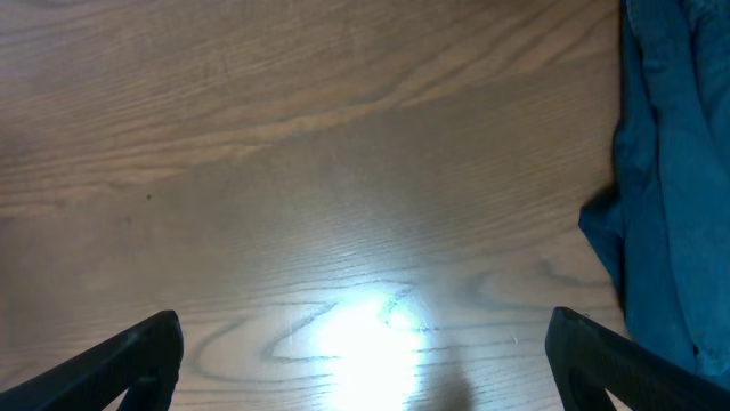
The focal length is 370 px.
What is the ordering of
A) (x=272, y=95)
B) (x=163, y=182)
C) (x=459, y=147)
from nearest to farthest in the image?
(x=459, y=147)
(x=272, y=95)
(x=163, y=182)

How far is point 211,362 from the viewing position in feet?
1.419

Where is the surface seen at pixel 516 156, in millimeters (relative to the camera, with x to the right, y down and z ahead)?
(150, -45, 357)

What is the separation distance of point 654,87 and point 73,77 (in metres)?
0.598

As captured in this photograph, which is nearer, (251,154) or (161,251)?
(251,154)

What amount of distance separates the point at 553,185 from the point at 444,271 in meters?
0.134

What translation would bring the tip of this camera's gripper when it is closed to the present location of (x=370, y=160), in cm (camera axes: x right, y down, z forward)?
(0.9, -7.9, 28.7)

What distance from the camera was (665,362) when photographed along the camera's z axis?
0.066 metres

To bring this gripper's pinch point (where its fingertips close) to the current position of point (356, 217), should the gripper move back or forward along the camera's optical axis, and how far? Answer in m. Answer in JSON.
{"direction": "forward", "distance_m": 0.294}

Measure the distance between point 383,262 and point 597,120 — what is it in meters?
0.245

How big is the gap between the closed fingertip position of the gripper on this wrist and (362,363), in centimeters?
33.7

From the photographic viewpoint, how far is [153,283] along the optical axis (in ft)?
1.431

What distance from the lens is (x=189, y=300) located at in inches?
16.94

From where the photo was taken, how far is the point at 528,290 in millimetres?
366

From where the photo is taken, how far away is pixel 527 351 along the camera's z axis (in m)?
0.371

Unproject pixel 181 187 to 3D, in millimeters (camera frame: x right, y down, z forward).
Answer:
(-204, -18, 419)

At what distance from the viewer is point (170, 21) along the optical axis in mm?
404

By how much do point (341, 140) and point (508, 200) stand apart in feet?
0.580

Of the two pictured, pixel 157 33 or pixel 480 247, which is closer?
pixel 480 247

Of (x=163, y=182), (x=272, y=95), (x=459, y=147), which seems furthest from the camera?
(x=163, y=182)

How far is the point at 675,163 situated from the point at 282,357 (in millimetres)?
425

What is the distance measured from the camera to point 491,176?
0.363 meters

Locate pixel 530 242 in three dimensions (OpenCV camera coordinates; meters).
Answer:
(0.166, 0.038, 0.362)

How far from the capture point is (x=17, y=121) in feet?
1.469

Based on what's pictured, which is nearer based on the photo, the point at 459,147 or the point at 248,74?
the point at 459,147

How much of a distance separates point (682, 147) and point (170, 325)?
390mm

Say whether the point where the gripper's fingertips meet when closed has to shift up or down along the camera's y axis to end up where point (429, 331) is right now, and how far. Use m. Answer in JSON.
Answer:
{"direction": "down", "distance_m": 0.099}
